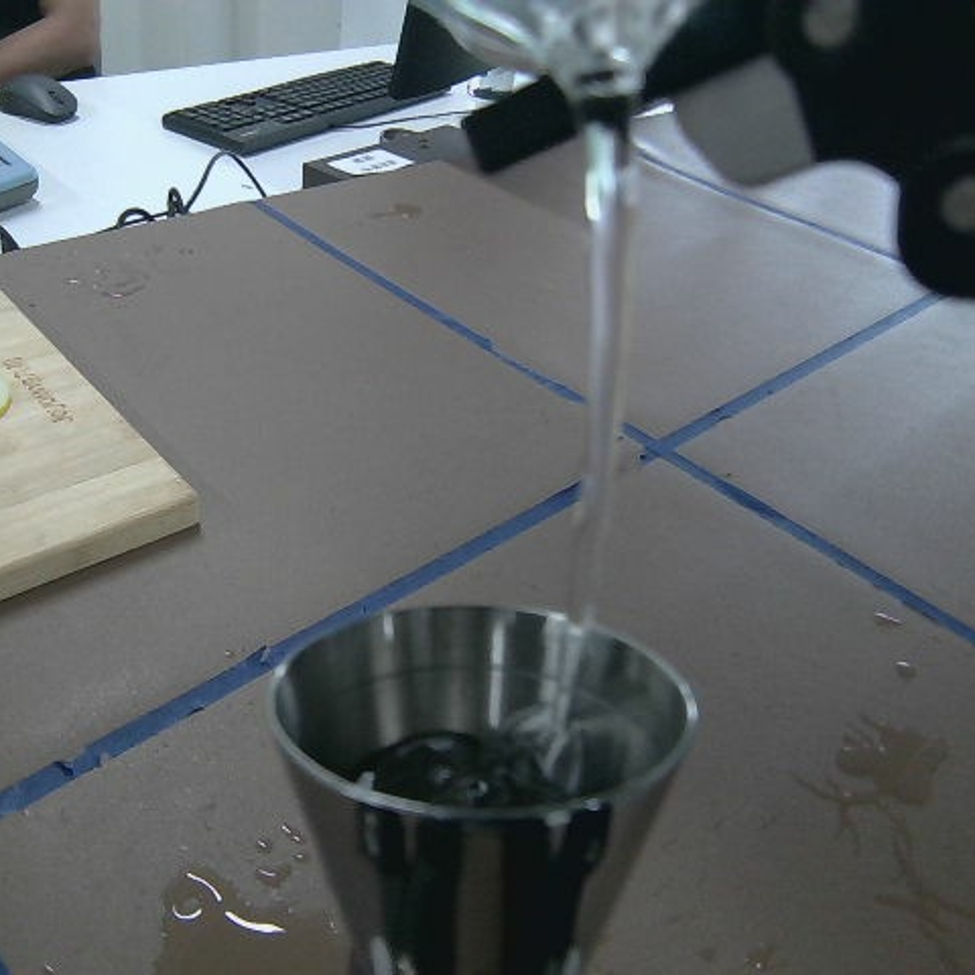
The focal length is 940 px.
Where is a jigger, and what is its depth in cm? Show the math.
Location: (482, 882)
Edge pixels: (297, 791), (665, 791)
Span in pixels = 665 − 297 = 368 px
Actual span ≈ 5.2 cm
Distance from the camera = focal length × actual span / span in pixels = 940 × 5.2 / 368 = 13.3 cm
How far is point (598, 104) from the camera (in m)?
0.10
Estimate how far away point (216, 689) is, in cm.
36.0
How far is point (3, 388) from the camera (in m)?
0.47
